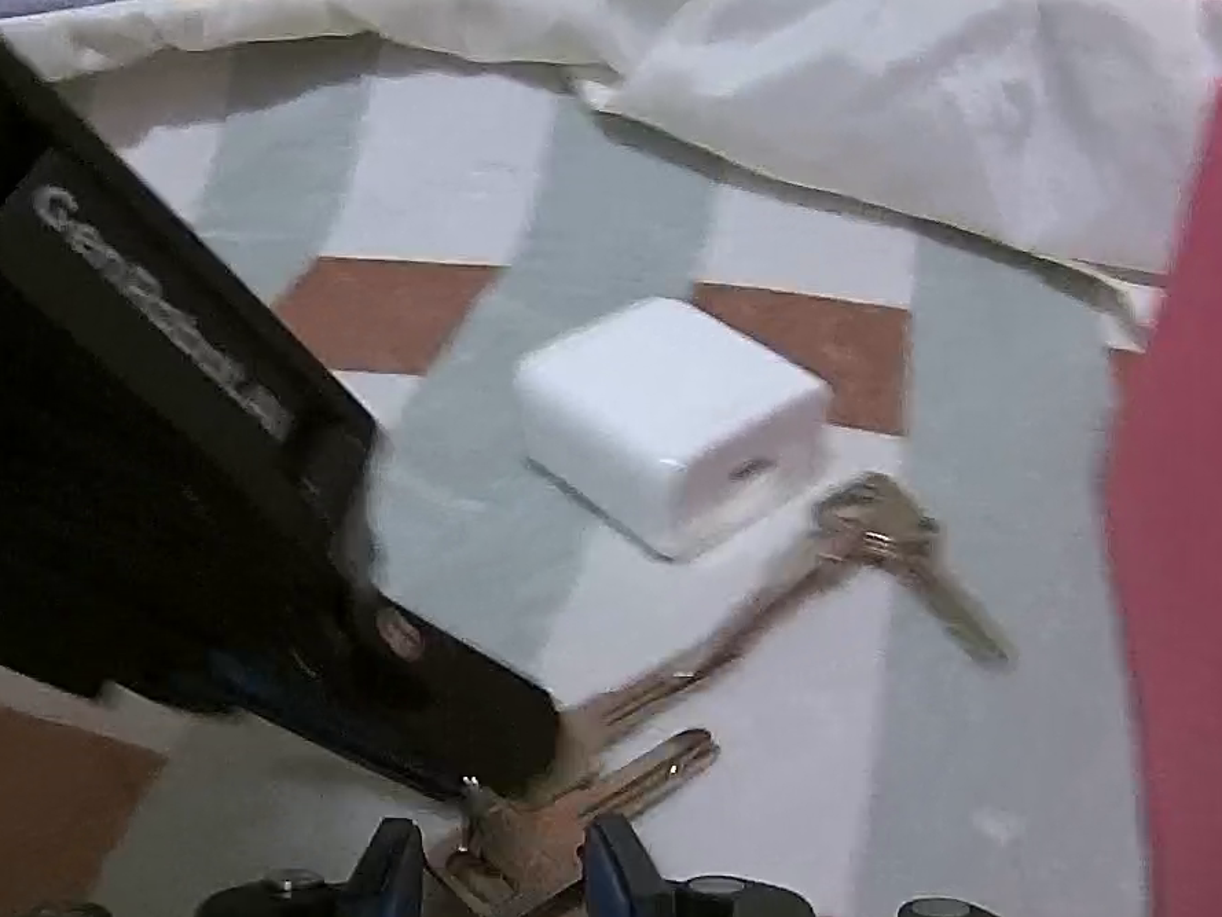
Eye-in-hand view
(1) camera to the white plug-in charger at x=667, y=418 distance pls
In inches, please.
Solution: 8.4in
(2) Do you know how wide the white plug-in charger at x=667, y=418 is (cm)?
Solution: 6.5cm
